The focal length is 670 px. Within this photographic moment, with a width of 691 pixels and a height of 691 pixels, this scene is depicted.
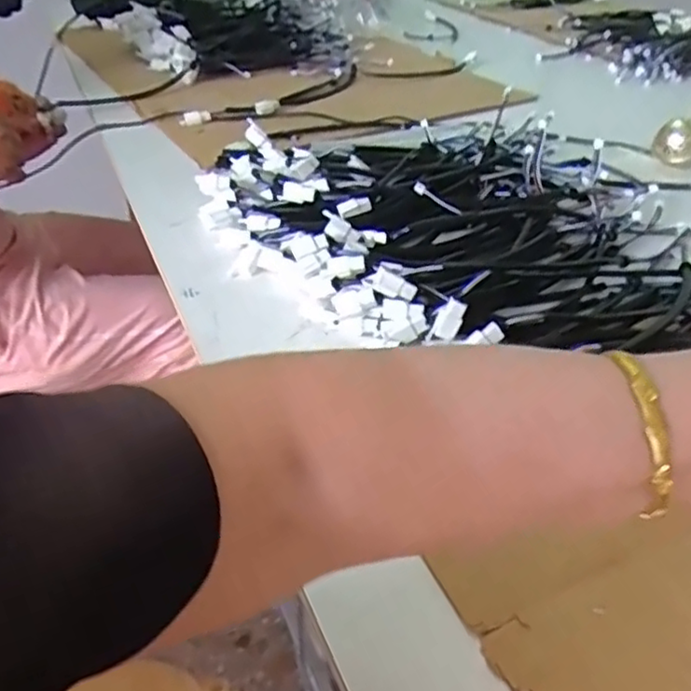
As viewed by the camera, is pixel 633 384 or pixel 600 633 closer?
pixel 633 384

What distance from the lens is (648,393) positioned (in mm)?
226

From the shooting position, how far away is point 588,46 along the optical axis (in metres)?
1.248

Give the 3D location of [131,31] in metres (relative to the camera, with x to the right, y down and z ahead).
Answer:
(-0.394, -0.581, 1.253)

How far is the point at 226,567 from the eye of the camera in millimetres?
222

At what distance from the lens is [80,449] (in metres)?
0.202

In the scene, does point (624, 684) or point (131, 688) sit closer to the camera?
point (624, 684)

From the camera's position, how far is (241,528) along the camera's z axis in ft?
0.695

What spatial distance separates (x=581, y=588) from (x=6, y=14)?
1.015m

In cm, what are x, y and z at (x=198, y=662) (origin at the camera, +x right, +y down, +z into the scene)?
(-24.0, 51.7, 110.8)

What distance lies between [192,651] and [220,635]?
5.1 centimetres

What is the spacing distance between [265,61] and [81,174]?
35.9cm

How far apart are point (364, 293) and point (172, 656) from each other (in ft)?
2.747

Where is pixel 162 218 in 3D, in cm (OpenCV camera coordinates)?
(-31.3, -21.8, 116.3)

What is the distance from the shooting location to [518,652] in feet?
1.050

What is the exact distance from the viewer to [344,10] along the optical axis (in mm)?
1341

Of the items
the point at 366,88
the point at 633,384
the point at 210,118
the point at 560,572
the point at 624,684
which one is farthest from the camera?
the point at 366,88

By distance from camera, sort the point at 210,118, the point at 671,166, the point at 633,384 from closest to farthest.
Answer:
the point at 633,384 → the point at 671,166 → the point at 210,118

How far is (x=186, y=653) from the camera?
1.104m

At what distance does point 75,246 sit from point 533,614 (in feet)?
3.567

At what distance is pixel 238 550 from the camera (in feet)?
0.715

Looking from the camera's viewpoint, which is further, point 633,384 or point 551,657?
point 551,657

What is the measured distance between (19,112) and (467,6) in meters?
1.124
